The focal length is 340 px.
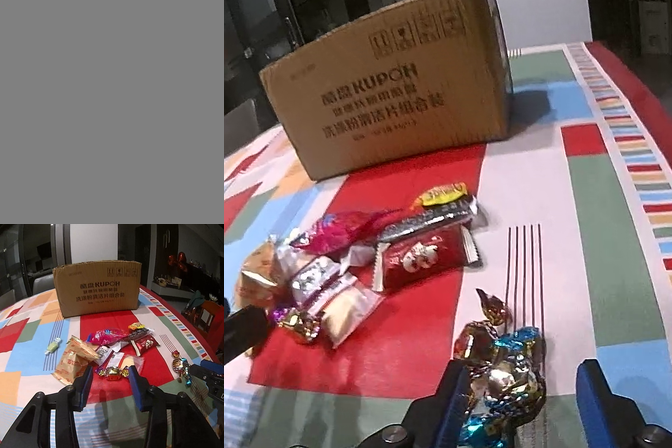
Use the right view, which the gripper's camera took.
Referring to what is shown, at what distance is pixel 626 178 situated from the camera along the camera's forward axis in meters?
0.22

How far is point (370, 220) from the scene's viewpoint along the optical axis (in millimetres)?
237

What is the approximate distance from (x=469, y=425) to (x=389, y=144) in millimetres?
281

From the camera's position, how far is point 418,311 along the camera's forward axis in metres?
0.19

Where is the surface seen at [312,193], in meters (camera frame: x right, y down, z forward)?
(-0.158, -0.039, 0.378)

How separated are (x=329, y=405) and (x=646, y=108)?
369 millimetres

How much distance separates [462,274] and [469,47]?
0.609 ft

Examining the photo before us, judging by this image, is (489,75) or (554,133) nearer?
(489,75)

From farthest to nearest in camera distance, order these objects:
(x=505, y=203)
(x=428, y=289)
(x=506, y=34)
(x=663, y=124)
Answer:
(x=506, y=34) → (x=663, y=124) → (x=505, y=203) → (x=428, y=289)

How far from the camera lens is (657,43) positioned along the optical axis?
2611mm

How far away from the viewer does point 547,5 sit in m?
1.15

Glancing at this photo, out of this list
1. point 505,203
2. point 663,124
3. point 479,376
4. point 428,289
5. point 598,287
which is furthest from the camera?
point 663,124

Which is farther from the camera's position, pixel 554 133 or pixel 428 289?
pixel 554 133

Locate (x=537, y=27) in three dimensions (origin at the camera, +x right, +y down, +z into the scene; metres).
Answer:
(0.318, -0.825, 1.231)

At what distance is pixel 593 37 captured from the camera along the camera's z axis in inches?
47.24

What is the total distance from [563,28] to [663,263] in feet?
4.52

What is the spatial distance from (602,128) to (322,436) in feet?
1.06

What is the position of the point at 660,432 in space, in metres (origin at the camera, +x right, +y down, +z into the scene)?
(0.050, 0.050, 0.060)

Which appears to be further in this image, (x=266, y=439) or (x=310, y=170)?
(x=310, y=170)

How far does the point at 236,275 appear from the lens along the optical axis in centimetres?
31.1

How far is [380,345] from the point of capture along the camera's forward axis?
18.4 centimetres

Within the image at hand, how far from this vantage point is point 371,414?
15.2 centimetres

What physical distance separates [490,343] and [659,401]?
0.262 ft
